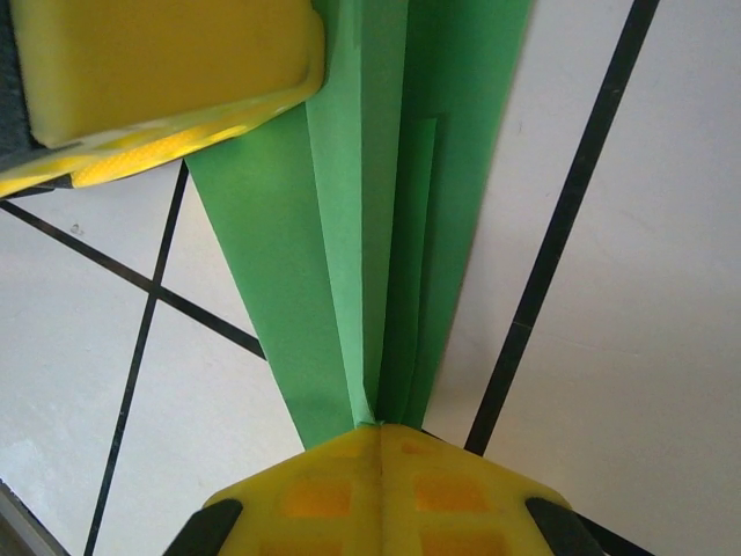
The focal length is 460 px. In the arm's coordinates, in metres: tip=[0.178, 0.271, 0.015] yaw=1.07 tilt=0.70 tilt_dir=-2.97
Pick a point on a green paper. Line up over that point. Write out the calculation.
Green paper: at (252, 178)
Where the gripper would land: (393, 443)
Offset right in the picture: about -0.035 m
Offset up in the picture: about 0.062 m
Picture right, in the arm's axes = (cos(yaw), sin(yaw)) = (cos(1.07), sin(1.07)) = (0.480, 0.877)
Picture up, in the arm's axes = (-sin(yaw), cos(yaw)) = (-0.877, 0.480)
Move = offset right * picture right + offset up * picture up = -0.035 * (0.480, 0.877) + 0.062 * (-0.877, 0.480) = (-0.071, -0.001) m
Goal = tip + move = (0.178, 0.271) + (-0.071, -0.001) = (0.107, 0.270) m
Length of the move = sqrt((-0.071)^2 + (-0.001)^2) = 0.071 m
Already lined up (within 0.02 m)? 0.071 >= 0.02, so no
